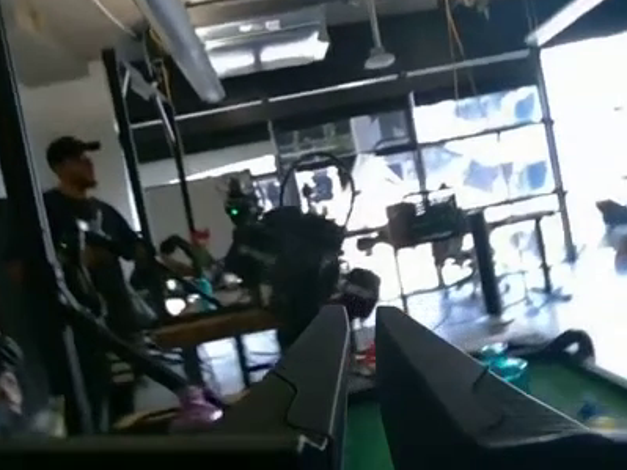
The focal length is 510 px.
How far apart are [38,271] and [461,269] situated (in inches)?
157.09

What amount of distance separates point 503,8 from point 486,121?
3.207 feet

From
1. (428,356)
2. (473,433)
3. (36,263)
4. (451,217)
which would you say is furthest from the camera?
(451,217)

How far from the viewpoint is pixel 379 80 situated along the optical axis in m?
4.38

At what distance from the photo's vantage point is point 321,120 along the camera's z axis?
4.39 m

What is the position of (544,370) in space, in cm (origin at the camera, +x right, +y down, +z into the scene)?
(32.7, 19.1, 70.6)

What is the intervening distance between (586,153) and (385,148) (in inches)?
69.52

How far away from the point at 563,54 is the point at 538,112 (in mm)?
528

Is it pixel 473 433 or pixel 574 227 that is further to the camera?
pixel 574 227

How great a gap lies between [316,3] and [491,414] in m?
4.24

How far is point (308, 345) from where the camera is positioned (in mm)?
84

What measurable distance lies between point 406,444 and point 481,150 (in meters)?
4.63

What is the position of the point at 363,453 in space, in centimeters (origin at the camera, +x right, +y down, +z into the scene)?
(5.8, 25.0, 57.6)

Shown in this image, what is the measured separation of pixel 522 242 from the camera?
4.42 m

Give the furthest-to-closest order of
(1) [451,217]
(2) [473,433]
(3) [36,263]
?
(1) [451,217] → (3) [36,263] → (2) [473,433]

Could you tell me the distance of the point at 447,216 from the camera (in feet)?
13.78

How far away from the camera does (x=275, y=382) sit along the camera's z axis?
0.07 metres

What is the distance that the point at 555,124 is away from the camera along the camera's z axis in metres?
4.38

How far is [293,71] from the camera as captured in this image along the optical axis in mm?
4363

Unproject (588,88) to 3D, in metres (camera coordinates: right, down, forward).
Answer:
(2.386, -1.266, 4.355)

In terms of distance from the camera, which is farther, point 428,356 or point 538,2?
point 538,2

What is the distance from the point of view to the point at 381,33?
4.38 m
